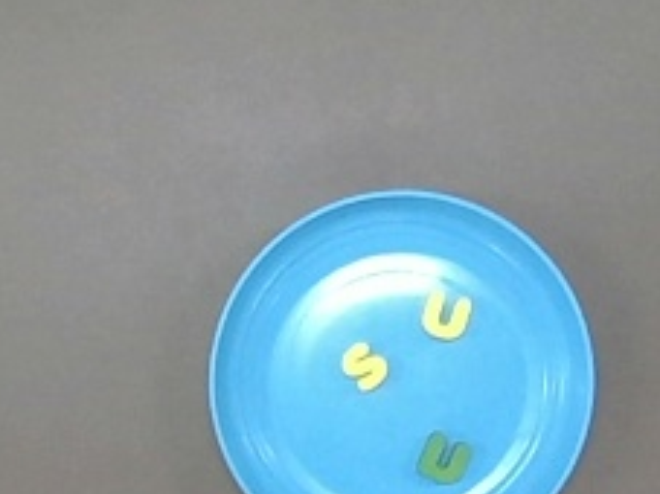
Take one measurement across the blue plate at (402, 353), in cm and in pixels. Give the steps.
Real size ≈ 19.7 cm
Edge pixels: (210, 382), (594, 382)
Size in the image = 594 − 210 = 384 px
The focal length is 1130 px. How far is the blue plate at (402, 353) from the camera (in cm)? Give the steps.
Distance from the camera = focal length × real size / size in the image = 1130 × 19.7 / 384 = 58.0 cm
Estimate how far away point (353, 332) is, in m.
0.598
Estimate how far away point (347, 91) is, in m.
0.599
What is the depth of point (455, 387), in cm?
59.6
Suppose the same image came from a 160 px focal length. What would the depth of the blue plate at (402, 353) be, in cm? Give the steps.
Distance from the camera = focal length × real size / size in the image = 160 × 19.7 / 384 = 8.2 cm
